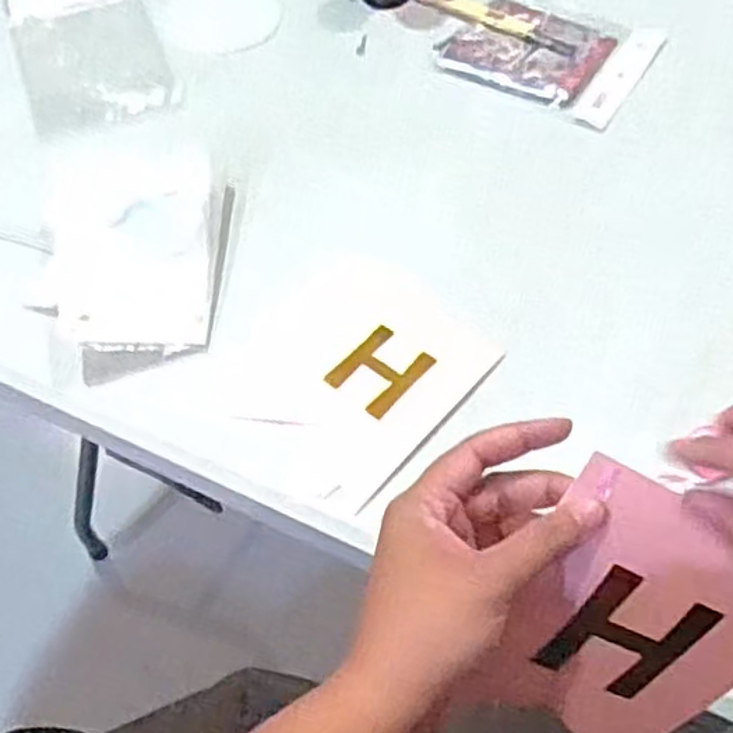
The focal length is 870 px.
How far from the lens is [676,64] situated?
813 mm

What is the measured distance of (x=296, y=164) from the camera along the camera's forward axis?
2.486 ft

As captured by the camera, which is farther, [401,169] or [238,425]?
[401,169]

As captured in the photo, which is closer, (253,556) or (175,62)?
(175,62)

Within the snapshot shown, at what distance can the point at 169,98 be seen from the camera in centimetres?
80.3

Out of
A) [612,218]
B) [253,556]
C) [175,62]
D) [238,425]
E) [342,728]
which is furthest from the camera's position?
[253,556]

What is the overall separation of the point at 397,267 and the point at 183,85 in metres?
0.289

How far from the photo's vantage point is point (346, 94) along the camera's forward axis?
806 mm

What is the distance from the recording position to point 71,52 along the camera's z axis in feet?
2.802

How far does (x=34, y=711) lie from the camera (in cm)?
126.9

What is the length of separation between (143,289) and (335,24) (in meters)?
0.371

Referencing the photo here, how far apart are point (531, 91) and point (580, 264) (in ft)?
0.655

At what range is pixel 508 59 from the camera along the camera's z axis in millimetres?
825

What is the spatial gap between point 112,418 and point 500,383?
28.3cm

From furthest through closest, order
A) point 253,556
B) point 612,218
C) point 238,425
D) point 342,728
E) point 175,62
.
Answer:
point 253,556, point 175,62, point 612,218, point 238,425, point 342,728

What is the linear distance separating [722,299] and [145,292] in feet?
1.411

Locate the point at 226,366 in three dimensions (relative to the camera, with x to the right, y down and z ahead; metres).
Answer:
(-0.103, 0.000, 0.645)

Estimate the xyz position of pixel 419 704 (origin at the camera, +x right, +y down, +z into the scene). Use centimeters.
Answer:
(2.0, 12.5, 31.6)

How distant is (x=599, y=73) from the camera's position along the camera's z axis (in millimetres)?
812

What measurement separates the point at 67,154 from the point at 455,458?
53.6cm

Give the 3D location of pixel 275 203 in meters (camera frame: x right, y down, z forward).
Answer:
(-0.076, -0.136, 0.736)

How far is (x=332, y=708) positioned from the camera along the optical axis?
1.034 ft

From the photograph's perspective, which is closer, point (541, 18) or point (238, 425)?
point (238, 425)
